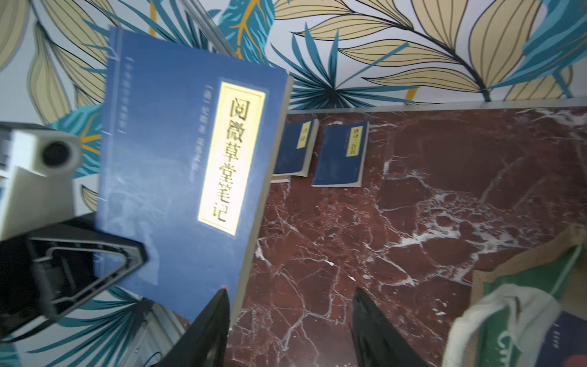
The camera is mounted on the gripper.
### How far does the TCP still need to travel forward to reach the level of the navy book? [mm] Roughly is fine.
73 millimetres

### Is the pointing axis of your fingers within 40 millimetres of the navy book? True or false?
False

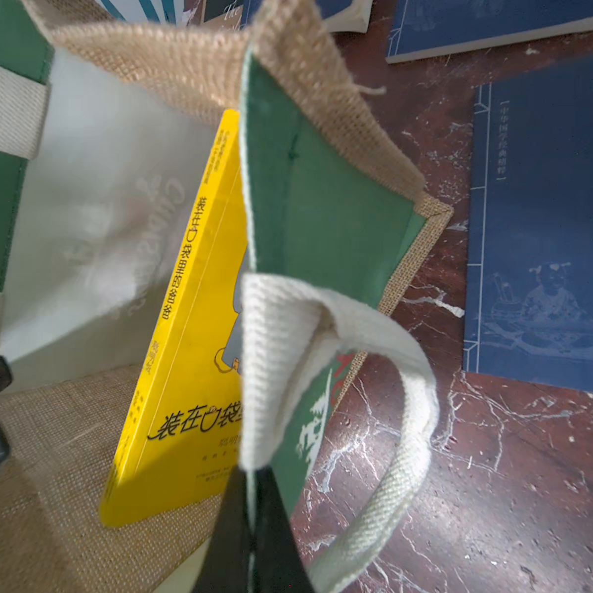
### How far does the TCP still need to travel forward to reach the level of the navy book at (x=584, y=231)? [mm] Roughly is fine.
129 millimetres

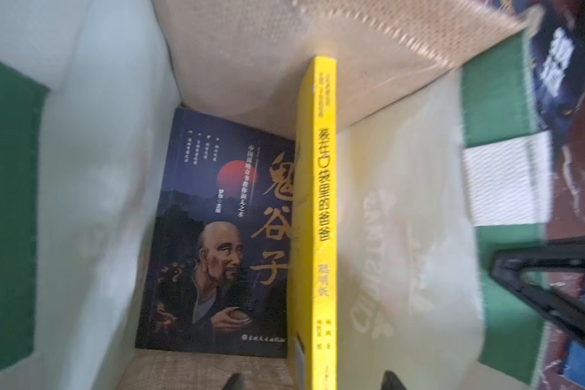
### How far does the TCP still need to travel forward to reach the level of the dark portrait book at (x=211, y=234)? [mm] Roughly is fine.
167 millimetres

